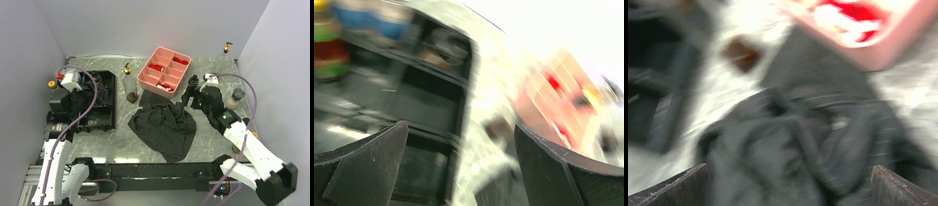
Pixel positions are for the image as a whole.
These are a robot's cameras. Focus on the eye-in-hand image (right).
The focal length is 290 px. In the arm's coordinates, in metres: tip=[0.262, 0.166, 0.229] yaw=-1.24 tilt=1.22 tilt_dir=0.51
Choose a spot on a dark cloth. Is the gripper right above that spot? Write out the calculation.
Dark cloth: at (808, 182)
Where the gripper would land: (857, 197)
Error right in the picture ~ -0.043 m
Error up in the picture ~ 0.014 m
Picture right, in the arm's axes = (cos(yaw), sin(yaw)) = (cos(-1.24), sin(-1.24)) = (0.325, -0.946)
Picture up, in the arm's axes = (-sin(yaw), cos(yaw)) = (0.946, 0.325)
Move = error right * picture right + error up * picture up = -0.043 * (0.325, -0.946) + 0.014 * (0.946, 0.325) = (-0.001, 0.045) m
Goal = tip + move = (0.262, 0.166) + (-0.001, 0.045) = (0.261, 0.211) m
Distance to move = sqrt((-0.001)**2 + 0.045**2) = 0.045 m
Lined up (within 0.02 m)? 0.045 >= 0.02, so no
